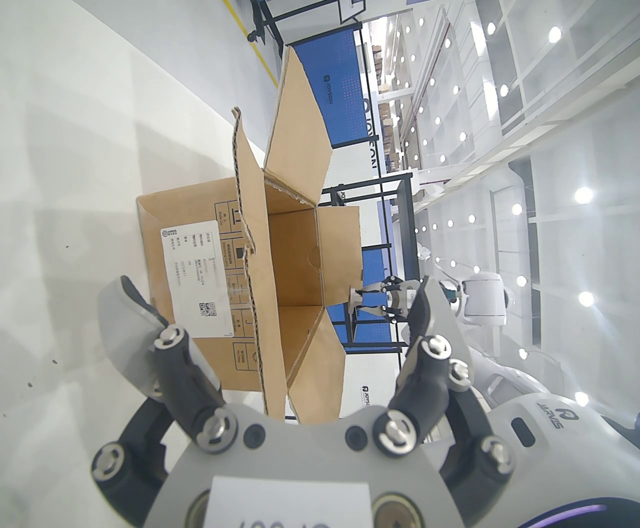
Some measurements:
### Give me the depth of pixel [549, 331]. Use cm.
Depth: 369.8 centimeters.

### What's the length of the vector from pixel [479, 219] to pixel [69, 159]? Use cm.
They're about 598.0 centimeters apart.

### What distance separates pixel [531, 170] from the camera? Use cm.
Somewhere near 372.0 centimeters.

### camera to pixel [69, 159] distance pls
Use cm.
Somewhere near 21.0 centimeters.

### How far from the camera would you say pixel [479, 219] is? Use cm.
It's about 475.9 centimeters away.

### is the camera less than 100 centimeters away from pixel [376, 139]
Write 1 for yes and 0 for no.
0

